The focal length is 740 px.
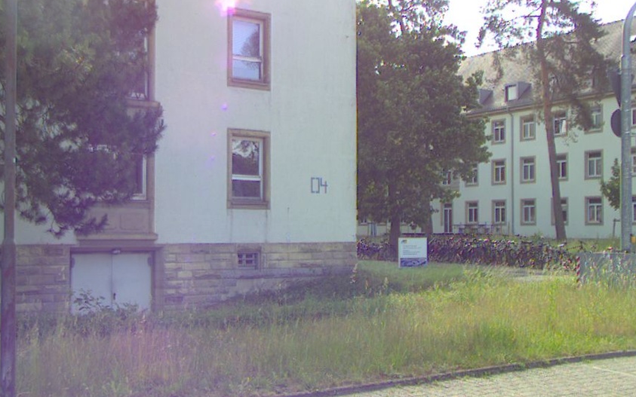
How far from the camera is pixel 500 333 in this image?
871 centimetres

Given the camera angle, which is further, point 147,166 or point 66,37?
point 147,166

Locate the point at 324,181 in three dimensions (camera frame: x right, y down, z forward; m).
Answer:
(0.12, -0.53, 23.87)

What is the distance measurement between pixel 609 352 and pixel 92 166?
23.7 ft

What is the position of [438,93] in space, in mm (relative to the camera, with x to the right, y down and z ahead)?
(5448, -4723, 36182)

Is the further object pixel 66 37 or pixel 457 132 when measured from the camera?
pixel 457 132

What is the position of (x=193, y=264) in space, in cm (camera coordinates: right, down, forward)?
(-355, 181, 2074)

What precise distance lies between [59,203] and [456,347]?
7454 millimetres

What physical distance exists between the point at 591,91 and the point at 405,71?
64.2 ft

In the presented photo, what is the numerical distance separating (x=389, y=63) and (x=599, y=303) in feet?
117

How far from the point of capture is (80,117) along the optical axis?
13.2 metres

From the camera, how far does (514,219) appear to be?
68.4 metres

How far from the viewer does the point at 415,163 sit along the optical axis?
42.0m

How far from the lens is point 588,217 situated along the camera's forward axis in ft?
208

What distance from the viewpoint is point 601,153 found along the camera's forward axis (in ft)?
205

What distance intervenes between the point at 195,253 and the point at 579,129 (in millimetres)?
49824

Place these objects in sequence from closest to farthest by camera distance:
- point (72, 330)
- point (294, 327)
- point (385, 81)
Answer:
point (72, 330)
point (294, 327)
point (385, 81)

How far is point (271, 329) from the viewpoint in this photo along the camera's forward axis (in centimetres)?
883

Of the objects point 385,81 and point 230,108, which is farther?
point 385,81

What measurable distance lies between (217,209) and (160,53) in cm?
456

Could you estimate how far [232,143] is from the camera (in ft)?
83.1

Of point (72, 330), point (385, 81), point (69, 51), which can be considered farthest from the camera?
point (385, 81)

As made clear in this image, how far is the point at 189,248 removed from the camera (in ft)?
68.0
